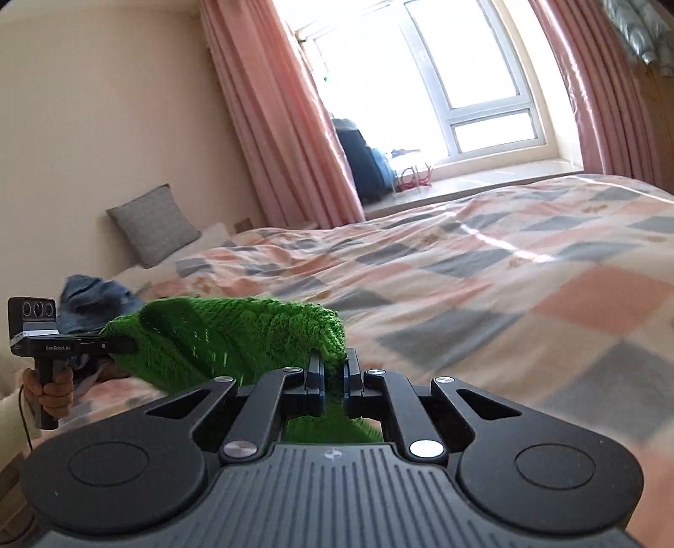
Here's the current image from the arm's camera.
**Question:** camera distance: the point at column 148, row 453 less than the point at column 167, row 414?
**Answer:** yes

**Question:** camera distance: the point at column 541, row 194 less than the point at column 350, row 62?
**Answer:** yes

**Question:** Could you estimate how far the point at column 191, row 74 is from the camera?
**Answer:** about 1.72 m

**Question:** Distance of the point at column 263, row 124 from the lens?
**Answer:** about 1.93 m

**Question:** Please report the distance between the lens and the point at column 238, row 136.
**Answer:** about 2.03 m

